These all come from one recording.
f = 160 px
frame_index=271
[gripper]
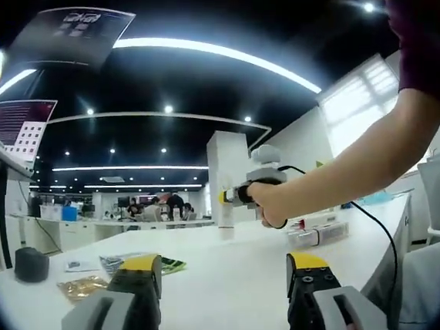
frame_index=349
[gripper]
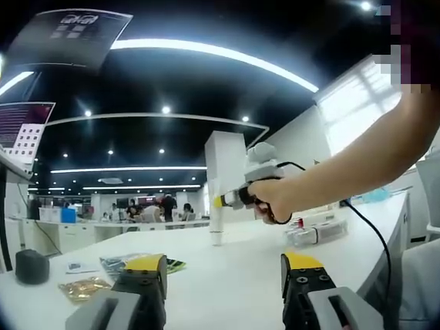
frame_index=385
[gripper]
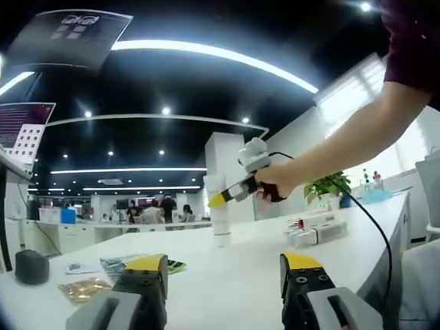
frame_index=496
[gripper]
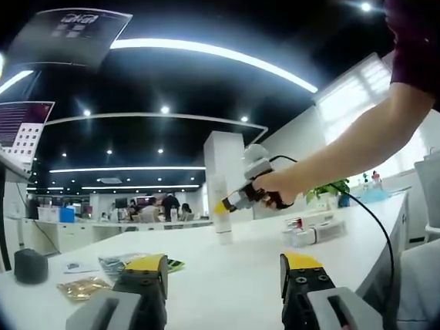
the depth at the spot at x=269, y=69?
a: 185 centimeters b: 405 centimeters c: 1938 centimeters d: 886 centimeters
a: 185 centimeters
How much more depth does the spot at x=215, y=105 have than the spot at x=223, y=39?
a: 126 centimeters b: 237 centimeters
a: 126 centimeters
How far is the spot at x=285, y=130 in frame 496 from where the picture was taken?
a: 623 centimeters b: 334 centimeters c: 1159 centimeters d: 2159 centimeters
b: 334 centimeters
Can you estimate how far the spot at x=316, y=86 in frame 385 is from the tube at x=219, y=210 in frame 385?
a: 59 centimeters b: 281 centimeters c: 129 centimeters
b: 281 centimeters
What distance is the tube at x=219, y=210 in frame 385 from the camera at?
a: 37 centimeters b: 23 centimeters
a: 37 centimeters
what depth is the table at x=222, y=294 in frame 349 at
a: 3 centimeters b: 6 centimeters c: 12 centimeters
c: 12 centimeters
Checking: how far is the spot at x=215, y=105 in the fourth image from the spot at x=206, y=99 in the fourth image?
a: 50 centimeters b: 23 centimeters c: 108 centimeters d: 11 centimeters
b: 23 centimeters
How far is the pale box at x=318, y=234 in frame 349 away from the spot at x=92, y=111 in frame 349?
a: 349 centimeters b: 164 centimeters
a: 349 centimeters
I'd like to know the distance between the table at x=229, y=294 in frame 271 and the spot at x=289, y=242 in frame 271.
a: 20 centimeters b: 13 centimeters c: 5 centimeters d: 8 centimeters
a: 20 centimeters
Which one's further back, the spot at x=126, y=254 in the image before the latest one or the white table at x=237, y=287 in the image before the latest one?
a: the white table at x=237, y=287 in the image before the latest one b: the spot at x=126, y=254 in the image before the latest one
b: the spot at x=126, y=254 in the image before the latest one
